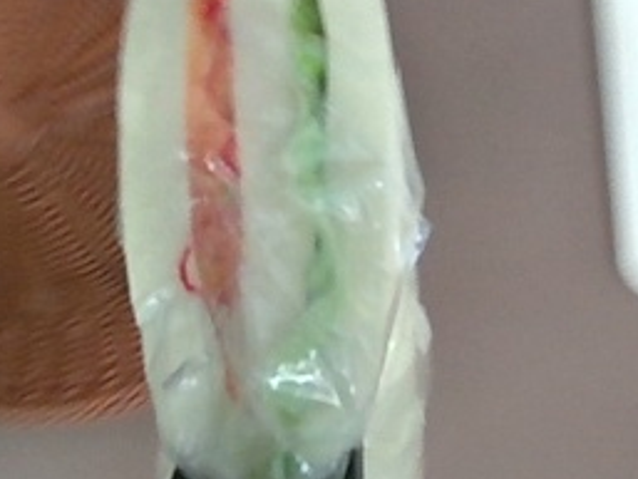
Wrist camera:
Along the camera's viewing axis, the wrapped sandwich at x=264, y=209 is 157 millimeters out.
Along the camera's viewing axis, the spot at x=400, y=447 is 147 millimeters out.
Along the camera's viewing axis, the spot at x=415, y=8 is 431 millimeters out.
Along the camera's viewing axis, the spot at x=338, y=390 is 143 millimeters out.
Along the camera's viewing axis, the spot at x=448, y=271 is 499 millimeters out.
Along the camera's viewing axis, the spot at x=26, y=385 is 508 millimeters out.
